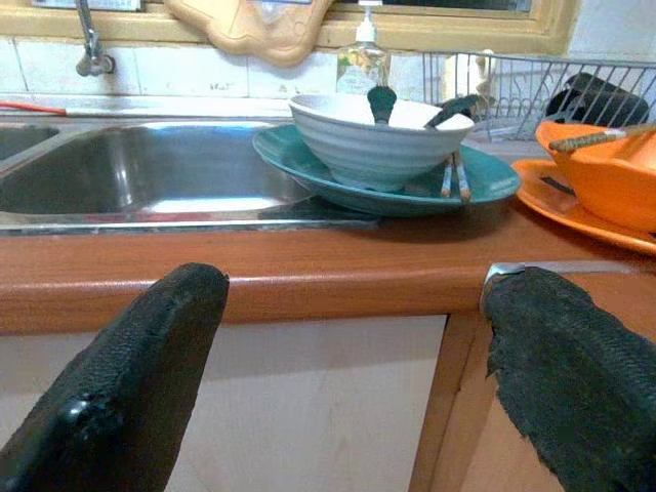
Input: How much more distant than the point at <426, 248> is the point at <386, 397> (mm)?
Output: From the camera, the point at <386, 397> is more distant than the point at <426, 248> by 55 millimetres.
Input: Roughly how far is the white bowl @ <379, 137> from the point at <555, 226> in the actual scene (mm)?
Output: Taking depth into account, the white bowl @ <379, 137> and the point at <555, 226> are 160 millimetres apart.
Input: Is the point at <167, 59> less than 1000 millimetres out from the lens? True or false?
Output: true
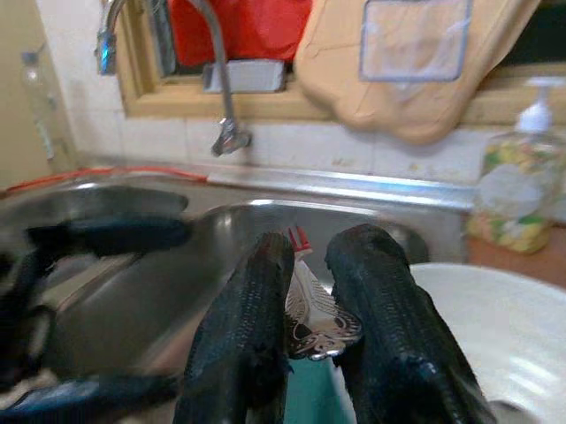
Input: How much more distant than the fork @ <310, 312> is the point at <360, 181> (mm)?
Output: From the camera, the point at <360, 181> is more distant than the fork @ <310, 312> by 491 millimetres.
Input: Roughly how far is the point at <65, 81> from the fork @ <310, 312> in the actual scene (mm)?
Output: Taking depth into account, the point at <65, 81> and the fork @ <310, 312> are 947 millimetres apart.
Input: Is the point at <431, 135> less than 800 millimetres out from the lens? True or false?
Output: true
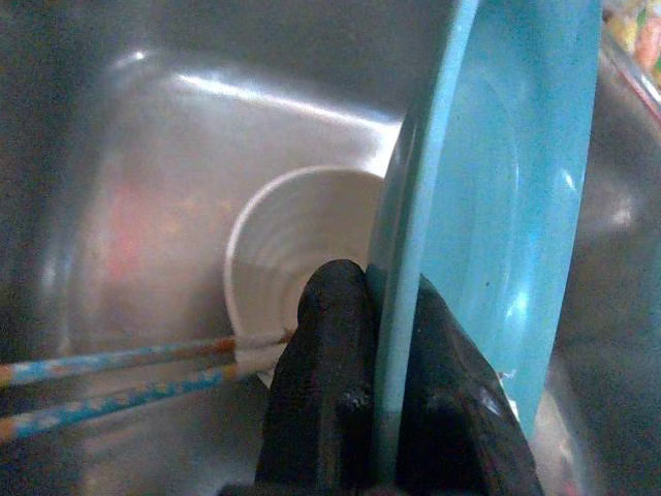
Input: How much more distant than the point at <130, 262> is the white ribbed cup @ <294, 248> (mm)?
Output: From the camera, the white ribbed cup @ <294, 248> is more distant than the point at <130, 262> by 59 millimetres.
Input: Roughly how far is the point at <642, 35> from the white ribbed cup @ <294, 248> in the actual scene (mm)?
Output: Taking depth into account, the point at <642, 35> and the white ribbed cup @ <294, 248> are 314 millimetres apart.
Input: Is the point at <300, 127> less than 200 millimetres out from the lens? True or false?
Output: false
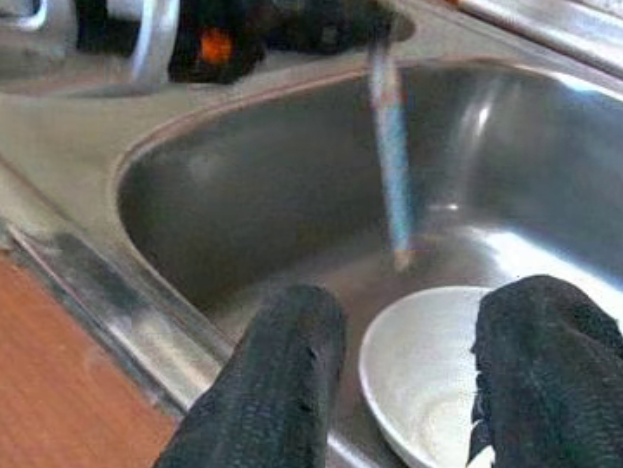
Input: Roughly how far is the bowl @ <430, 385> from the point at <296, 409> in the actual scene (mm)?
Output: Taking depth into account, the bowl @ <430, 385> and the point at <296, 409> are 371 millimetres apart.
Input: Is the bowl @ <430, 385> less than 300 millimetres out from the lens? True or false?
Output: false
